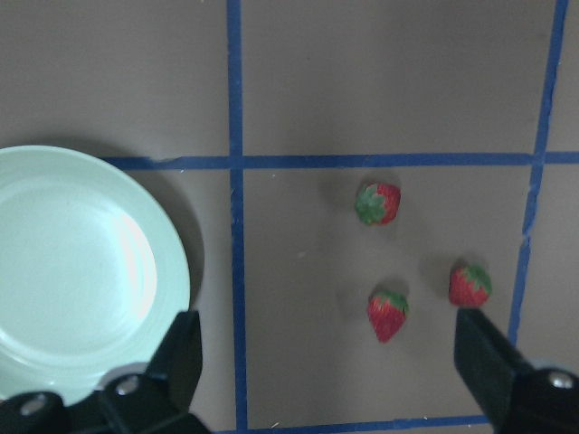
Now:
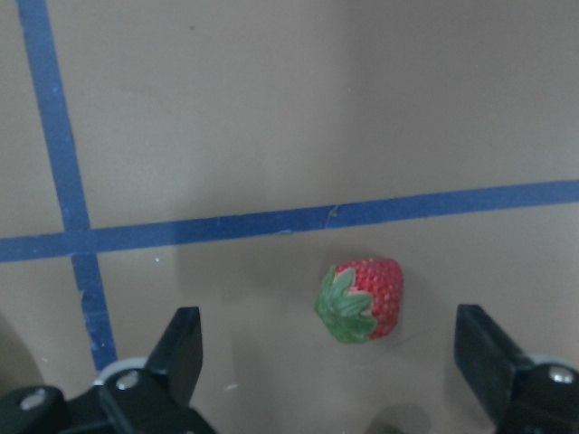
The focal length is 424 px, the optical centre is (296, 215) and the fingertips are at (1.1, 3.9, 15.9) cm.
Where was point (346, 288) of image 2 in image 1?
[372, 193]
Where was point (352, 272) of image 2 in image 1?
[376, 185]
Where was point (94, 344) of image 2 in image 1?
[233, 220]
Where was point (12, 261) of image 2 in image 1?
[200, 169]
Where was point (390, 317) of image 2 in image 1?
[393, 211]
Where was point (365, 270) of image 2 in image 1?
[382, 186]
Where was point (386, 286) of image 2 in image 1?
[392, 195]
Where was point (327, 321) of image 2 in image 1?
[361, 210]
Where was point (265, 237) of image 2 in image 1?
[330, 168]
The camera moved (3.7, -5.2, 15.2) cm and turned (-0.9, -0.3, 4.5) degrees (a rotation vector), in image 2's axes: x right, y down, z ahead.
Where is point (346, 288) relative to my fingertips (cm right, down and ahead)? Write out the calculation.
In image 1: (372, 193)
Lens distortion: small
With the camera's turn undone = (372, 193) rotated by (0.9, 0.3, -4.5) degrees = (372, 180)
Parallax in y = 180 - 288 = -108 px
Pixels from centre = 180 - 215 = -35 px
Depth = (focal length · move down - pixels from centre · move ahead) / parallax = (424 · (-5.2) - (-35) · 15.2) / (-108) = (-2204.8 - (-532)) / (-108) = -1672.8 / (-108) = 15.5 cm
Right of the camera = (x - centre x) · depth / focal length = (346 - 296) · 15.5 / 424 = 1.8 cm
Down from the camera = (y - centre y) · depth / focal length = (288 - 215) · 15.5 / 424 = 2.7 cm
From the fingertips = (right, down, depth) - fingertips = (1.8, 2.7, 15.5) - (1.1, 3.9, 15.9) = (0.7, -1.2, -0.4) cm
Would the fingertips close on that exact spot? maybe
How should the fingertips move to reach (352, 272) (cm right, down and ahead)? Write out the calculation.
In image 1: (376, 185)
Lens distortion: small
With the camera's turn undone = (376, 185) rotated by (0.9, 0.3, -4.5) degrees = (376, 172)
Parallax in y = 172 - 272 = -100 px
Pixels from centre = 172 - 215 = -43 px
Depth = (focal length · move down - pixels from centre · move ahead) / parallax = (424 · (-5.2) - (-43) · 15.2) / (-100) = (-2204.8 - (-653.6)) / (-100) = -1551.2 / (-100) = 15.5 cm
Right of the camera = (x - centre x) · depth / focal length = (352 - 296) · 15.5 / 424 = 2.0 cm
Down from the camera = (y - centre y) · depth / focal length = (272 - 215) · 15.5 / 424 = 2.1 cm
From the fingertips = (right, down, depth) - fingertips = (2.0, 2.1, 15.5) - (1.1, 3.9, 15.9) = (0.9, -1.8, -0.4) cm
Would the fingertips close on that exact spot? no
